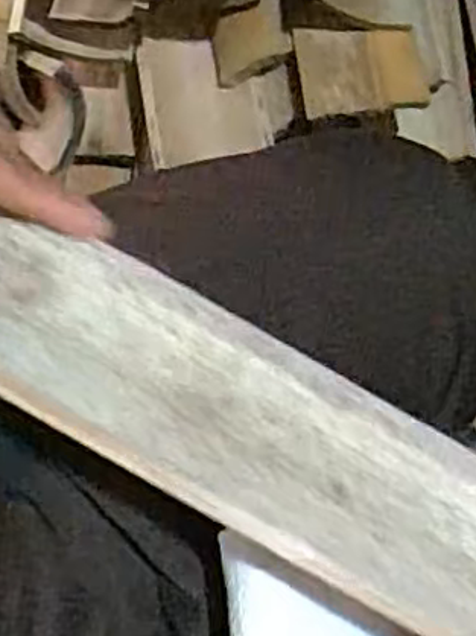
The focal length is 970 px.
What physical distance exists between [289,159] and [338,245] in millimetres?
52

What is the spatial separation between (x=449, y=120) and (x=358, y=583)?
34.1 cm

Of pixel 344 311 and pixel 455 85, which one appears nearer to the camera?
pixel 344 311

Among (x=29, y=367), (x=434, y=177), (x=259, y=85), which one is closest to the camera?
(x=29, y=367)

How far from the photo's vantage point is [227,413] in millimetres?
343

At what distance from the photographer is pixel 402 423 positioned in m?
0.351

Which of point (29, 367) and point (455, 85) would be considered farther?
point (455, 85)

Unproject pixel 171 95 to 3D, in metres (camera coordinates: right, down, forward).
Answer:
(-0.040, -0.134, 0.582)

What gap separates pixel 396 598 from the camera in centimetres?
31.5

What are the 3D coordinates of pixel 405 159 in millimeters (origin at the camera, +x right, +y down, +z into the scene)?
(89, -84, 508)

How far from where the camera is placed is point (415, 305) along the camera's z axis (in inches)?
19.99

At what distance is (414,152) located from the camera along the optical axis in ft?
1.687

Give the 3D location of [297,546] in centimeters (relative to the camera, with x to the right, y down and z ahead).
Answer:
(1.9, 7.4, 31.4)

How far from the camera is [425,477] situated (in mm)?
346

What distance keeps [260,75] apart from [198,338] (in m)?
0.271

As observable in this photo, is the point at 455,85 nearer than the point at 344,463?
No

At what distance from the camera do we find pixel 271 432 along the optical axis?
0.344m

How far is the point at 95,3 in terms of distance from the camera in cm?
52.4

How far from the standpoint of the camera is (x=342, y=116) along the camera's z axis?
21.06 inches

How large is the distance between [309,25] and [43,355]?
0.299 meters

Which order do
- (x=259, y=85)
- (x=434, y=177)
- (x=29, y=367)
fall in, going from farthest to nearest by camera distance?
(x=259, y=85), (x=434, y=177), (x=29, y=367)

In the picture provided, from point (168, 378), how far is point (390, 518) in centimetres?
9.2

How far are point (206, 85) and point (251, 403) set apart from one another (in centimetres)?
29.2
